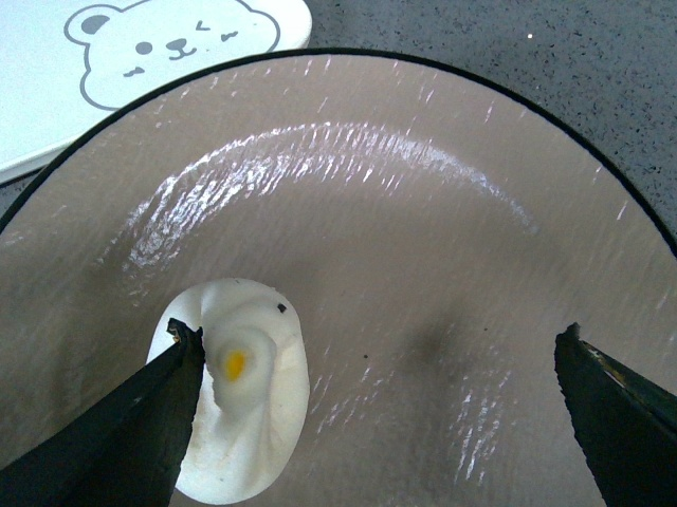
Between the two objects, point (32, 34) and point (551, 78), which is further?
point (32, 34)

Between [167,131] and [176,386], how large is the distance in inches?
4.11

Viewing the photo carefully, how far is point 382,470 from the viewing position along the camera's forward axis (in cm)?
12.2

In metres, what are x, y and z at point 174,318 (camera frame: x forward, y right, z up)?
(0.103, -0.040, -0.014)

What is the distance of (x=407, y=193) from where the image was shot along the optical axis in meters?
0.163

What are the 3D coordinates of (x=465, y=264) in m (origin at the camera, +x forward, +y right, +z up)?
(0.152, 0.046, -0.001)

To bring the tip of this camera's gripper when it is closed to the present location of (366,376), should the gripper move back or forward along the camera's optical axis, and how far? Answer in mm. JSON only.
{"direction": "forward", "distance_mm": 34}

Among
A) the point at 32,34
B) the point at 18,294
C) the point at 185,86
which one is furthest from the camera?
the point at 32,34

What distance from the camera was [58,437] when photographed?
6.6cm

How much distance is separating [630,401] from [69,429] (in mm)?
97

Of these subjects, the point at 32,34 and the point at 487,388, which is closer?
the point at 487,388

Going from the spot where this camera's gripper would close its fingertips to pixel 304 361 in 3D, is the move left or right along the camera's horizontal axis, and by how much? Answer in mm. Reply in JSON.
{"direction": "left", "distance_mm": 18}

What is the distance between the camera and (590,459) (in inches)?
3.42

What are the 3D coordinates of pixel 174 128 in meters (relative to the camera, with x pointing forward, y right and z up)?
(0.154, -0.060, 0.048)

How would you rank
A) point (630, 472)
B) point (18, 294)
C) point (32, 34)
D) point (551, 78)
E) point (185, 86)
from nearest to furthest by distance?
1. point (630, 472)
2. point (18, 294)
3. point (185, 86)
4. point (551, 78)
5. point (32, 34)

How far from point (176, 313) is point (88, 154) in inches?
3.01

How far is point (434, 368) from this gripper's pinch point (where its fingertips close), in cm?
4.3

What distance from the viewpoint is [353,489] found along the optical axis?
12.0 cm

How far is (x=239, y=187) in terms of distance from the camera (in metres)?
0.161

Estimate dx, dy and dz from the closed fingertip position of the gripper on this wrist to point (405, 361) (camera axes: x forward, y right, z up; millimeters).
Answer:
(35, 13, -12)

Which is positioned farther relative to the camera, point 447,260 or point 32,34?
point 32,34

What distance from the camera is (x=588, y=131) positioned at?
0.692 feet

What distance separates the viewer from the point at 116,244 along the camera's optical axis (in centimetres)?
14.5

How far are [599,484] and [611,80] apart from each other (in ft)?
0.739

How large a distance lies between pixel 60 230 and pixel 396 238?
11.4 centimetres

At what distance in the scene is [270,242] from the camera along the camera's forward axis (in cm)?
15.7

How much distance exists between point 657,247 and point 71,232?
0.188 m
